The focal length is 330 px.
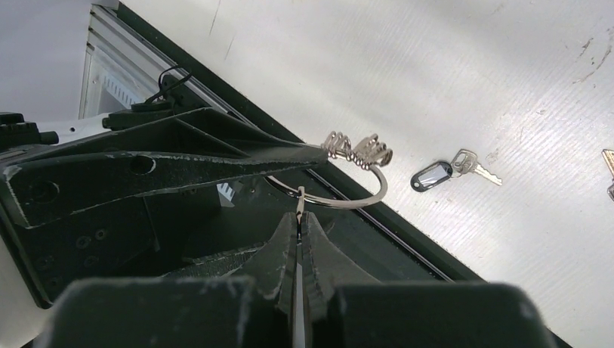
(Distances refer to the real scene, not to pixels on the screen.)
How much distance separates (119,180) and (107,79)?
22.99 inches

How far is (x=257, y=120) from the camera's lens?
46.4 centimetres

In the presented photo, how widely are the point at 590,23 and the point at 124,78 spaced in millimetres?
640

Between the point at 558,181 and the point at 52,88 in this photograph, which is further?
the point at 52,88

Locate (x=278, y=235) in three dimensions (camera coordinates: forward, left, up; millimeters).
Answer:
(110, 10, -21)

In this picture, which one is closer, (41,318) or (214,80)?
(41,318)

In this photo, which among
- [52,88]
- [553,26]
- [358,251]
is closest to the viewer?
[553,26]

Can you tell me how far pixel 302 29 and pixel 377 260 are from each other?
307 millimetres

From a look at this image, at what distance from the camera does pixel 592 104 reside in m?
0.287

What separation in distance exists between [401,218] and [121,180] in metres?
0.335

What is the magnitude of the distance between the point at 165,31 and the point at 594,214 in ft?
1.921

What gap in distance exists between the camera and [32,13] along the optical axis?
1.684 feet

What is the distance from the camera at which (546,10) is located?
11.23 inches

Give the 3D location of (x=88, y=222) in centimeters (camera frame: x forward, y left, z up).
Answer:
(14.1, 9.6, -2.1)

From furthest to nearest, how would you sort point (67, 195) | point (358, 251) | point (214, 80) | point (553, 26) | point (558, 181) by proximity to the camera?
1. point (214, 80)
2. point (358, 251)
3. point (558, 181)
4. point (553, 26)
5. point (67, 195)

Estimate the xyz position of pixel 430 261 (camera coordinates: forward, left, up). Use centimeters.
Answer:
(39.8, -15.1, -10.7)

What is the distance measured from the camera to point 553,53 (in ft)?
0.951

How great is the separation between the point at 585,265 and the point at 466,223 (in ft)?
0.364

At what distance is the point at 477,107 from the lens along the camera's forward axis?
32.8cm

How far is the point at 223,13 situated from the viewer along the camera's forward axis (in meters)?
0.442

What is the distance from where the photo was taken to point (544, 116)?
1.000 ft

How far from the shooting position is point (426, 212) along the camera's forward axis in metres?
0.380

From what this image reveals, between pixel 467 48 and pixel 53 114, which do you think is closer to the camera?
pixel 467 48
